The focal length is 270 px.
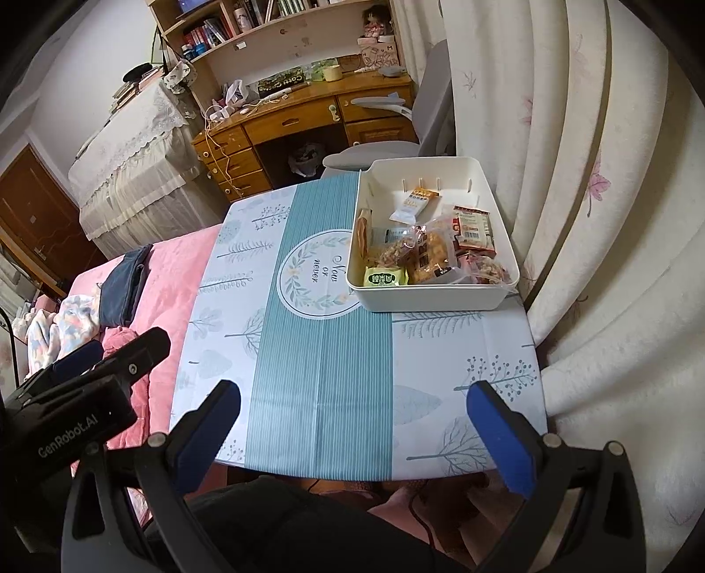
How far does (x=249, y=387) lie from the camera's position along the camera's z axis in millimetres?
424

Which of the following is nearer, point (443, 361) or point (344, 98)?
point (443, 361)

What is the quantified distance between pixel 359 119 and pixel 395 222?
899 mm

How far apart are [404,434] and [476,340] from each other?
0.587 feet

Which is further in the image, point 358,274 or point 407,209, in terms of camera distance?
point 407,209

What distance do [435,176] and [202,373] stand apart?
63.3cm

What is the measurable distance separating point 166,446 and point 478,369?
15.37 inches

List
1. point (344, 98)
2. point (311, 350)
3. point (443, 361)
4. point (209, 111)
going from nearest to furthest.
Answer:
point (443, 361)
point (311, 350)
point (344, 98)
point (209, 111)

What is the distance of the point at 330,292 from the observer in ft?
1.58

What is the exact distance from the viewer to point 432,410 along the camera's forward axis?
350mm

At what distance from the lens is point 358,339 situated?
16.83 inches

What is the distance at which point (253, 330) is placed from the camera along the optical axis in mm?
479

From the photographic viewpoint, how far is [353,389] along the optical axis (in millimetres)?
390

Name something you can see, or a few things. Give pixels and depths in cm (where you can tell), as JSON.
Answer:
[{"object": "white bin", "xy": [434, 300], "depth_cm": 38.2}, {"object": "orange-and-white bar", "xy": [414, 205], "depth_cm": 50.6}, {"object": "curtain", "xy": [595, 221]}, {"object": "green packet", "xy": [384, 278], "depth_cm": 39.1}]

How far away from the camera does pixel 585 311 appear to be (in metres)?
0.28

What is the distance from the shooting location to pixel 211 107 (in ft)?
3.75

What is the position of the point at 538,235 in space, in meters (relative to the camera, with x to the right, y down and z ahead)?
(0.261, -0.096, 0.306)

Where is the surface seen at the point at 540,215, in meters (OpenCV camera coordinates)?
(0.263, -0.124, 0.297)
